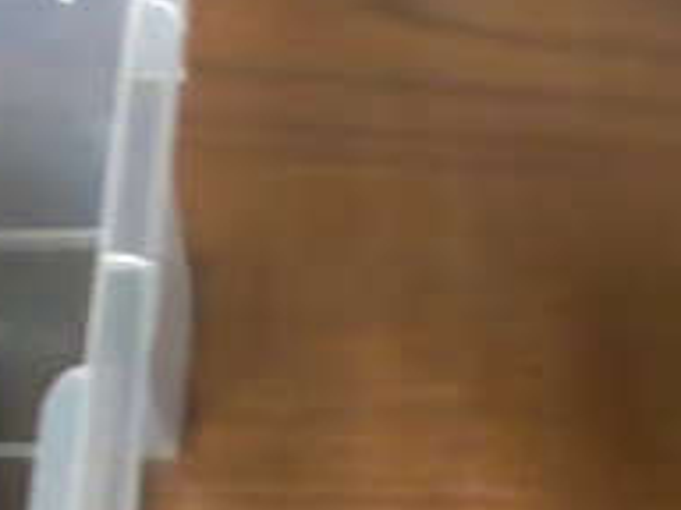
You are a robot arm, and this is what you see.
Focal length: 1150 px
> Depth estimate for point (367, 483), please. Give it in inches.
12.7 in.
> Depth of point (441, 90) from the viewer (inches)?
14.9 in.
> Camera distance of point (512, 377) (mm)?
334 mm.
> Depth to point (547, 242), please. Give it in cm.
35.2 cm.
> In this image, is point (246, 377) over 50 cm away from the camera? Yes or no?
No.
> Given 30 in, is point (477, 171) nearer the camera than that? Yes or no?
Yes.
